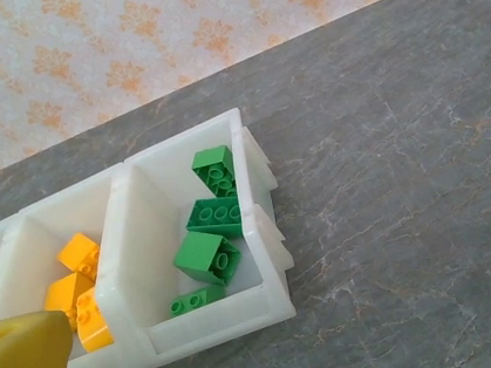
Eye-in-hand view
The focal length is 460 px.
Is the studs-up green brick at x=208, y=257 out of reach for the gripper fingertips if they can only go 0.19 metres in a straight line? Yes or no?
yes

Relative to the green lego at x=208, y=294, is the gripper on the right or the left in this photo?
right

